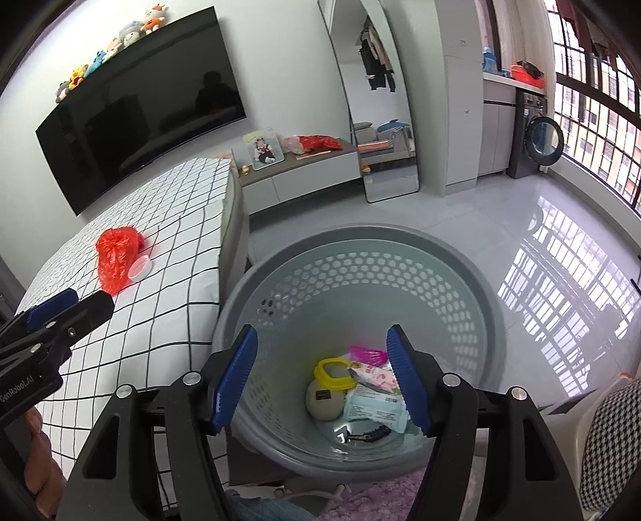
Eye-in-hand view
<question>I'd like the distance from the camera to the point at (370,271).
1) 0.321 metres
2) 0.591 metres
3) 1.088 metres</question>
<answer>1</answer>
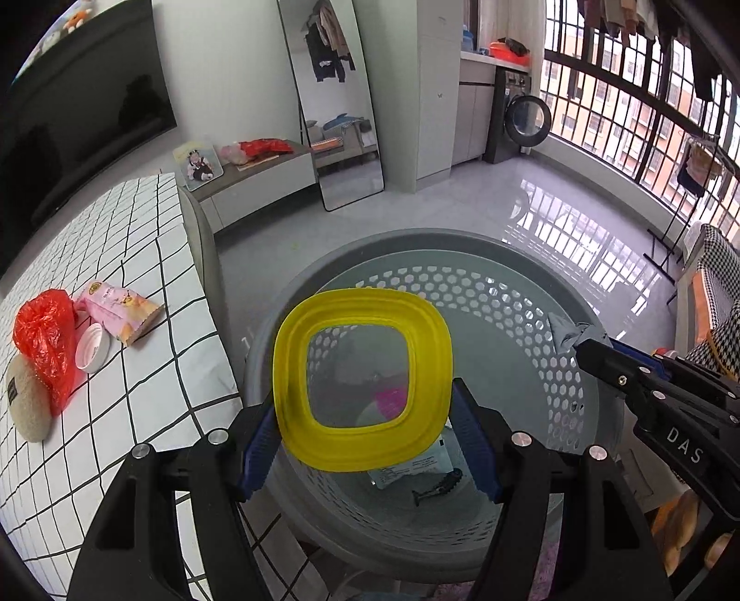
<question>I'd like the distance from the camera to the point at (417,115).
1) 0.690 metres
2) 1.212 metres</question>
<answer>2</answer>
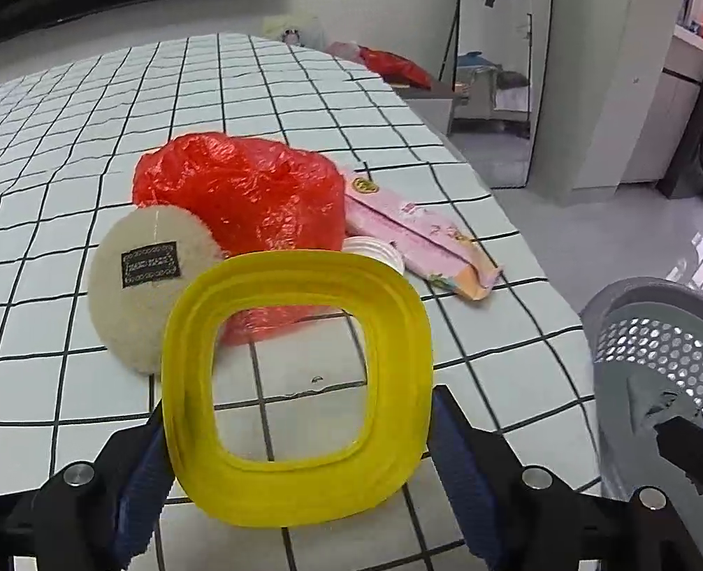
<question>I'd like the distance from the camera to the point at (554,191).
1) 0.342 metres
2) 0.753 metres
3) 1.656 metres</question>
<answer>3</answer>
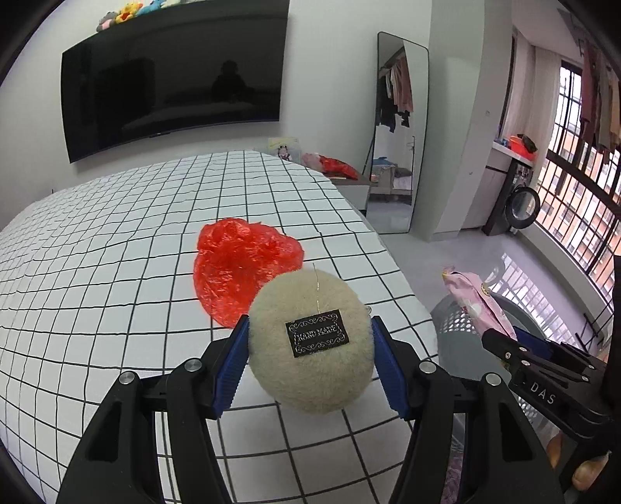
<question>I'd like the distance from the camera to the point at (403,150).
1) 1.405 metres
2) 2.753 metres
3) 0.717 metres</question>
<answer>1</answer>
